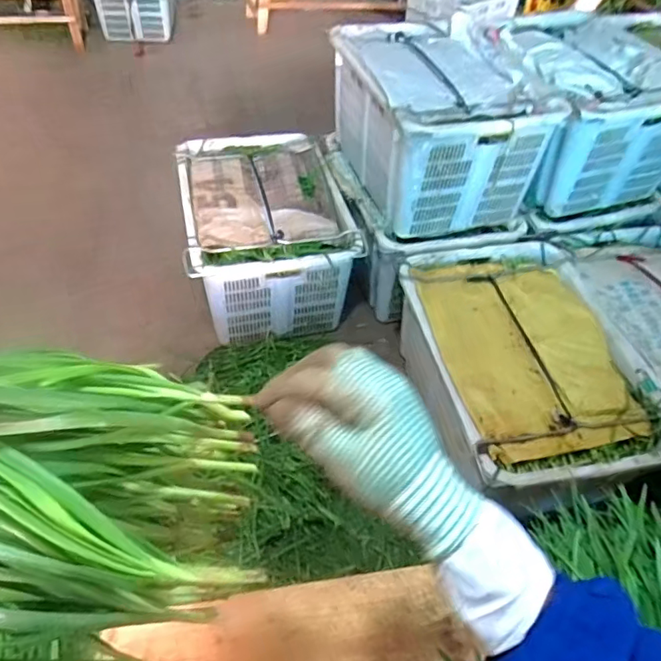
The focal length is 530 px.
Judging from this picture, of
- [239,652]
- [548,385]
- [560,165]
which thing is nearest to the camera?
[239,652]

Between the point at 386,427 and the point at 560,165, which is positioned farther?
the point at 560,165

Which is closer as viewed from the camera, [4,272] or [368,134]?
[368,134]

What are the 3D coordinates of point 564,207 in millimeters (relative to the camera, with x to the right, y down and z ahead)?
(731, -386, 1664)

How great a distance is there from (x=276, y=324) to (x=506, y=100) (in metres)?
0.915

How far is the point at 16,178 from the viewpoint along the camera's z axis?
2.374m

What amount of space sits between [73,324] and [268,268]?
78.1 centimetres

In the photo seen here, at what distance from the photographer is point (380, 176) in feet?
5.180

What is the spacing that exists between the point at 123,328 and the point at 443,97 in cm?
124.0

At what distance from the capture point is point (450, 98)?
1.383 m

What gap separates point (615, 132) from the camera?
144.3 cm

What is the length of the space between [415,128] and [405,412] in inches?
42.76

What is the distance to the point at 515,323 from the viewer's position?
134.7cm

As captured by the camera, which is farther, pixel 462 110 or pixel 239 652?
pixel 462 110

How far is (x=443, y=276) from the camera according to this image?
152.5 cm

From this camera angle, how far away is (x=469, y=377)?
47.85 inches

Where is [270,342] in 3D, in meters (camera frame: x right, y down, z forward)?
(-0.188, 0.039, 1.681)

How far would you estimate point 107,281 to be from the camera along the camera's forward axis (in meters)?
2.006

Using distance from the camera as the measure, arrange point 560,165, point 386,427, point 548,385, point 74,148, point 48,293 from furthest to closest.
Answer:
point 74,148 → point 48,293 → point 560,165 → point 548,385 → point 386,427

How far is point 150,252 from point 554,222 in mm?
1512

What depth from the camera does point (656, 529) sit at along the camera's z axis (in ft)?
2.349

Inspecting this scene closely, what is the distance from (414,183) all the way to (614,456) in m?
0.808

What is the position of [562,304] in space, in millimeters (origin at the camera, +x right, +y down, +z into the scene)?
(601, -66, 1375)
